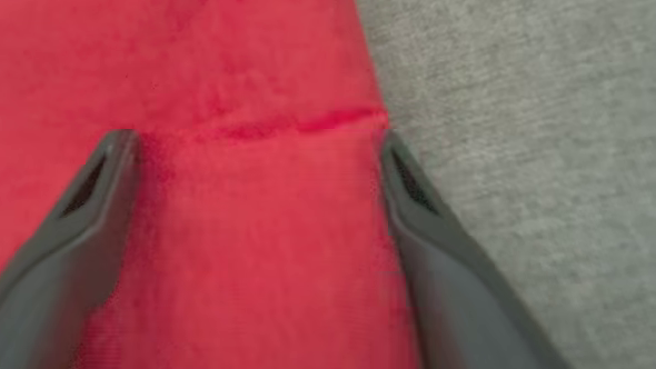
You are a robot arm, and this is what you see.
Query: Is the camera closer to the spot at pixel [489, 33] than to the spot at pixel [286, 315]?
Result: No
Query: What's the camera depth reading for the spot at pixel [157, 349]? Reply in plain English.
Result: Depth: 8.4 centimeters.
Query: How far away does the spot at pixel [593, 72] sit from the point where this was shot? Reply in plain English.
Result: The camera is 9.7 centimeters from the spot at pixel [593, 72].
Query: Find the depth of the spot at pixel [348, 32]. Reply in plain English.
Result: 9.4 centimeters from the camera.
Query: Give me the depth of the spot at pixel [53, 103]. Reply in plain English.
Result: Estimated at 10.1 centimeters.
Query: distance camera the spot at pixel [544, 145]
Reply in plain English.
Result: 9.5 centimeters.
